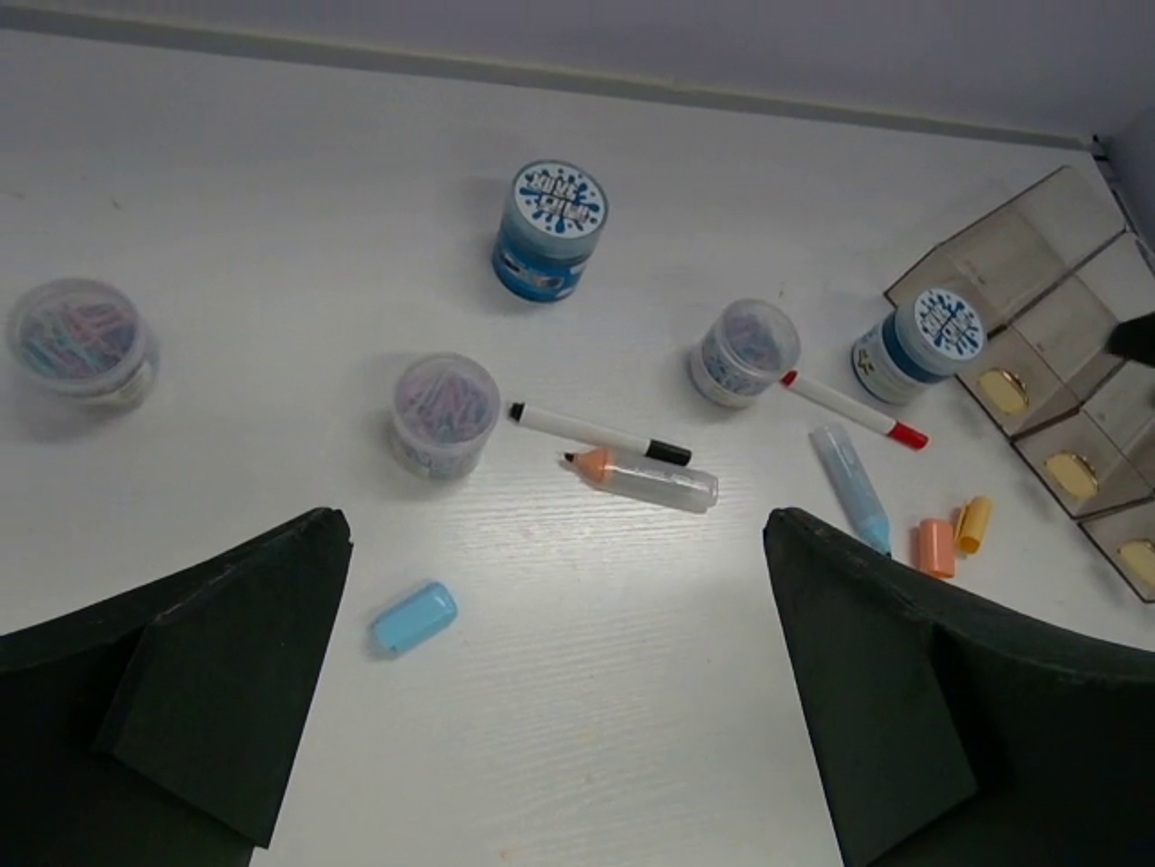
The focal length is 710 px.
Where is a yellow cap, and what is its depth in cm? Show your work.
Position in the image: (977, 513)
Edge pixels: (964, 551), (980, 497)
Apparent size = sqrt((980 - 964)^2 + (551 - 497)^2) = 56 px
Physical size: about 4.1 cm
Depth = focal length * physical size / apparent size = 710 * 4.1 / 56 = 52.0 cm
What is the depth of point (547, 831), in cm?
36.7
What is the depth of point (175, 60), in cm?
48.1
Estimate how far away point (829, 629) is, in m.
0.114
